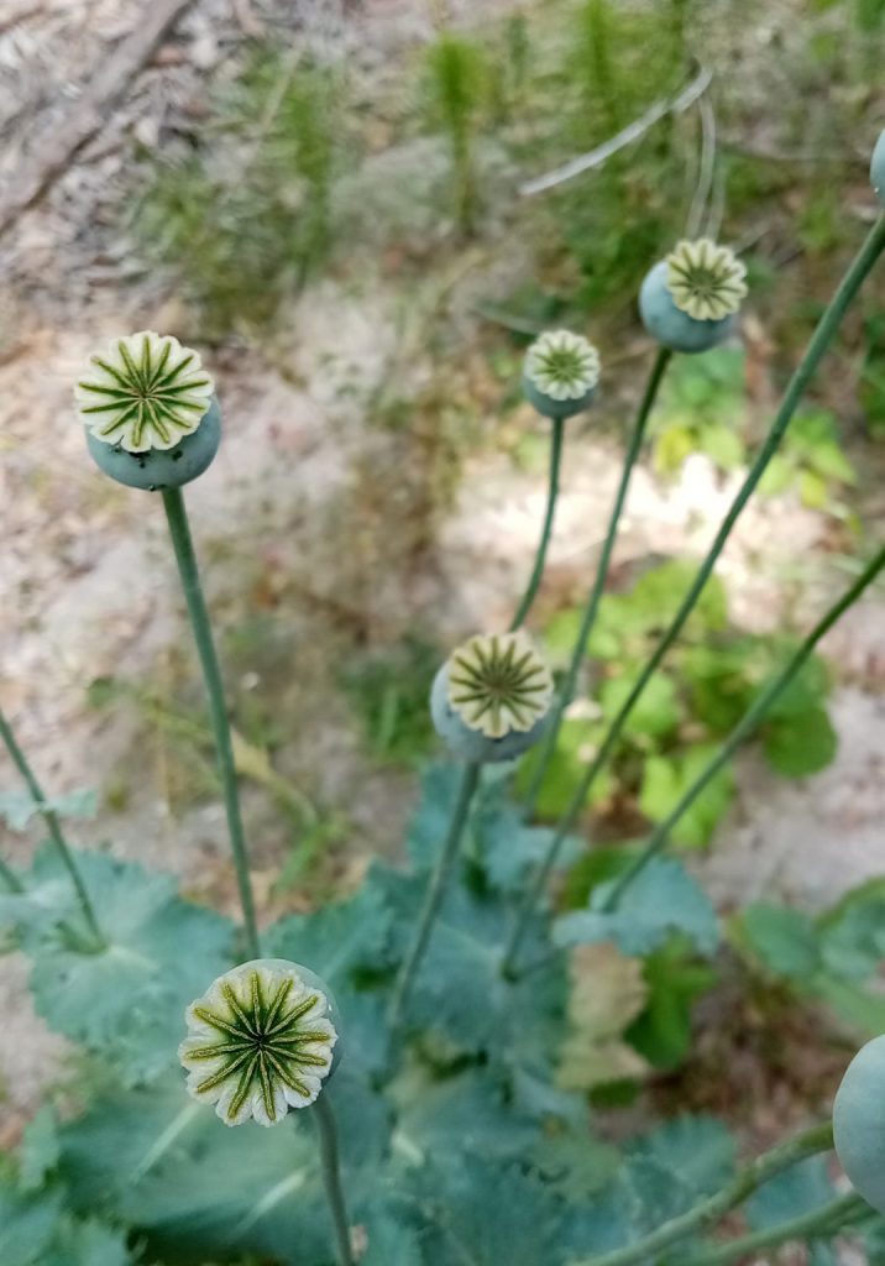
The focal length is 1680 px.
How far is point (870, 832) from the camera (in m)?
0.87
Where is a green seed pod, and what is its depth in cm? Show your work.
Position in the image: (261, 1041)
Edge pixels: (215, 1112), (309, 969)
Span in the image = sqrt((309 - 215)^2 + (1112 - 969)^2) = 171 px
Actual span: about 3.8 cm
Distance from the camera = focal length * actual span / span in the image = 1680 * 3.8 / 171 = 37.3 cm
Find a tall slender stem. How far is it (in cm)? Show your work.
Position in the image: (215, 700)
Edge pixels: (173, 487), (257, 955)
Span in the image = sqrt((257 - 173)^2 + (955 - 487)^2) = 475 px
Actual span: about 12.9 cm
Distance from the camera = focal length * actual span / span in the image = 1680 * 12.9 / 475 = 45.6 cm
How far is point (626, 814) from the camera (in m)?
0.86
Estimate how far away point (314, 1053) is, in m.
0.37
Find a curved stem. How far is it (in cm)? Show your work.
Position in the image: (596, 582)
Edge pixels: (528, 814), (665, 348)
Span in the image = sqrt((665 - 528)^2 + (814 - 348)^2) = 486 px
Actual span: about 16.3 cm
Distance from the camera = focal length * actual span / span in the image = 1680 * 16.3 / 486 = 56.3 cm
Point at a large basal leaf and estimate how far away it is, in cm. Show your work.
Position in the image: (129, 966)
Edge pixels: (121, 1074), (137, 864)
Span in the image = sqrt((137 - 121)^2 + (1074 - 864)^2) = 211 px
Actual span: about 7.7 cm
Distance from the camera = focal length * actual span / span in the image = 1680 * 7.7 / 211 = 61.3 cm
